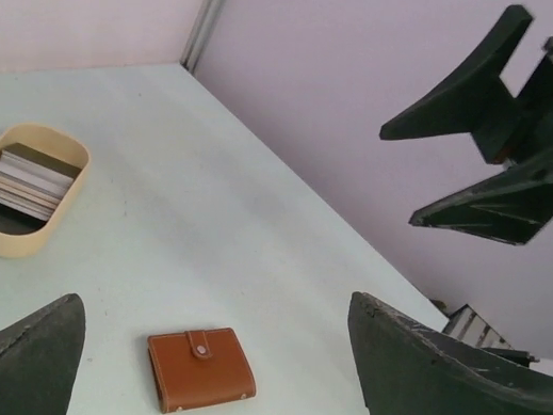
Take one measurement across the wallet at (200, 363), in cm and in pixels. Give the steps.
Physical span ≈ 7.6 cm
Opposite edges: (195, 331), (208, 404)
Span in the image = sqrt((208 - 195)^2 + (404 - 331)^2) = 74 px
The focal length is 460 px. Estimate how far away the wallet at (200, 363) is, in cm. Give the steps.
Distance from the camera = focal length * physical span / span in the image = 460 * 7.6 / 74 = 47.2 cm
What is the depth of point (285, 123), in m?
0.89
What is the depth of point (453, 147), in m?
0.71
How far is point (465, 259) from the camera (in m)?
0.76
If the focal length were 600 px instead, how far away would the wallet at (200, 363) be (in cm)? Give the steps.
Distance from the camera = focal length * physical span / span in the image = 600 * 7.6 / 74 = 61.6 cm
